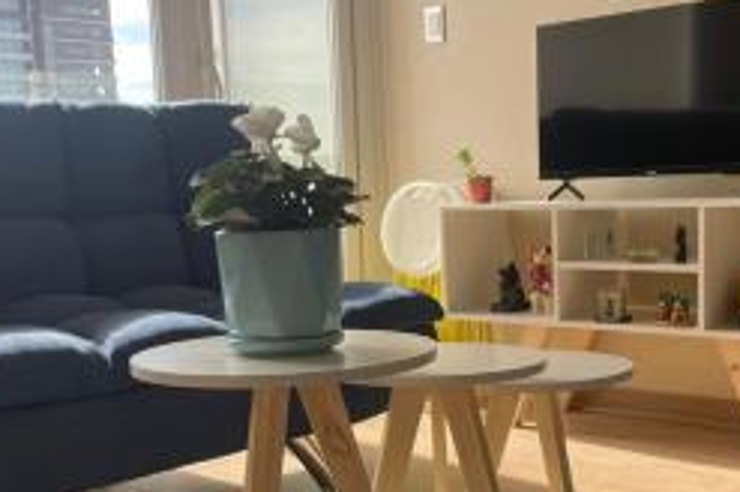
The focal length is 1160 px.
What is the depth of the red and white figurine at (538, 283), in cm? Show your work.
Opposite edges: (539, 244), (541, 314)
Physical span ≈ 21.5 cm
Span in pixels = √((541 − 539)² + (314 − 244)²) = 70 px
Depth = focal length × physical span ÷ span in pixels = 1160 × 21.5 ÷ 70 = 356.3 cm
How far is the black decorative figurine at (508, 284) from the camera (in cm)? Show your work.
Opposite edges: (510, 261), (510, 313)
Physical span ≈ 15.9 cm
Span in pixels = 313 − 261 = 52 px
Depth = focal length × physical span ÷ span in pixels = 1160 × 15.9 ÷ 52 = 354.7 cm
